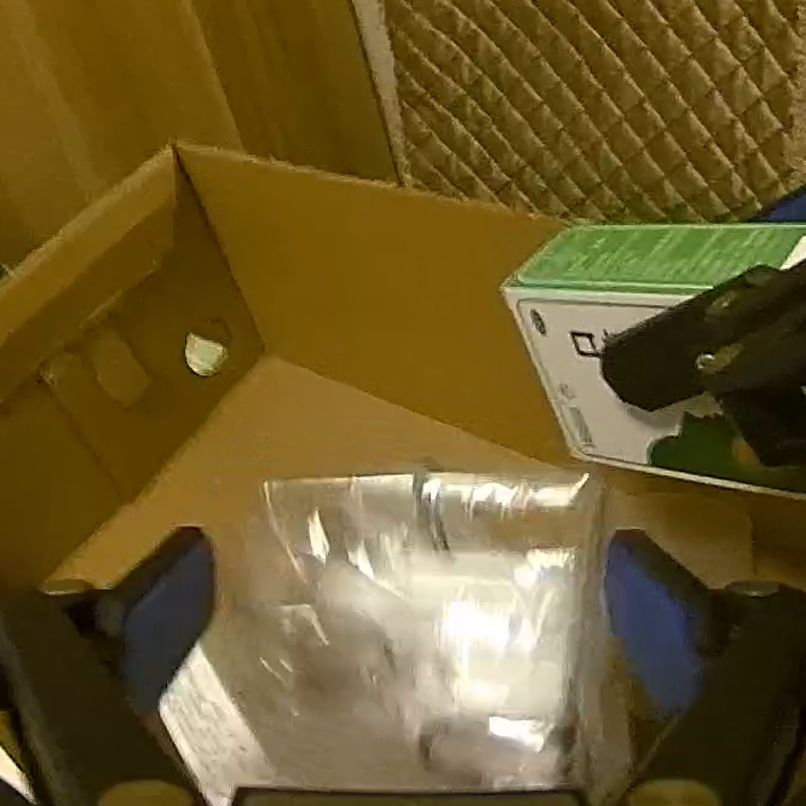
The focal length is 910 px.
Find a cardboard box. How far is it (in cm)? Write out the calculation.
Location: (52, 435)
Edges: (126, 180), (243, 526)
Size in pixels = sqrt((243 - 126)**2 + (526 - 180)**2) = 365 px
True size ~ 15.7 cm
Distance = focal length * true size / size in pixels = 910 * 15.7 / 365 = 39.1 cm
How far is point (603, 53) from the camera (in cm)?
68.9
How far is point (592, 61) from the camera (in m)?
0.699
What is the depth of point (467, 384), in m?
0.364
